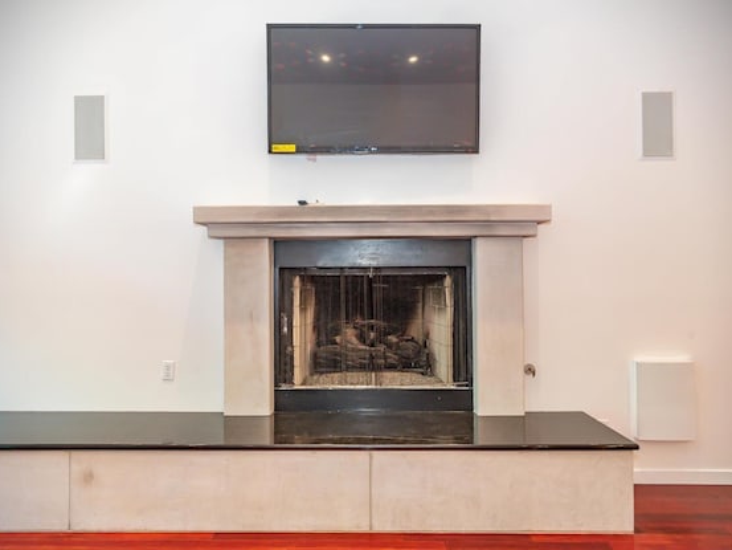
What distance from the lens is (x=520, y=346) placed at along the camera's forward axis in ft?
9.40

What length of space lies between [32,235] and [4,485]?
1.32 metres

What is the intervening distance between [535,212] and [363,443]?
143cm

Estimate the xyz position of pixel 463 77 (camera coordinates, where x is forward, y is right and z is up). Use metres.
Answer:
(2.87, 0.52, 1.05)

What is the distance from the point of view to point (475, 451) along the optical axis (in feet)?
7.79

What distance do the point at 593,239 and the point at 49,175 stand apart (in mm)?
3024

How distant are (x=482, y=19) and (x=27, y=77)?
2533mm

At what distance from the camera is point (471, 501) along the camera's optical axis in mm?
2372

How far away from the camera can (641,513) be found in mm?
2579

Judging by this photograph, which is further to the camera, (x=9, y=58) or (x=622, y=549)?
(x=9, y=58)

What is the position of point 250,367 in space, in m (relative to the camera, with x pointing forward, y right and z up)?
(2.86, -0.61, -0.49)

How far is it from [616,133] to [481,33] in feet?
3.01

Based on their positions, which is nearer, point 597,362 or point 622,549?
point 622,549

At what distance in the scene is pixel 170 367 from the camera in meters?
2.97

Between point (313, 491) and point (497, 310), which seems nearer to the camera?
point (313, 491)

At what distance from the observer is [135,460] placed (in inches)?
93.9

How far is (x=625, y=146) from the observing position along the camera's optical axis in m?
2.97

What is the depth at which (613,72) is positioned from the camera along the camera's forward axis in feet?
9.73

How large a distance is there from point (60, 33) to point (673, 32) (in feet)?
11.0

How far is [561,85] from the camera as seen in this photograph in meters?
2.97

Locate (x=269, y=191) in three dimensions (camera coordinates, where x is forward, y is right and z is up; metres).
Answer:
(2.97, -0.53, 0.46)
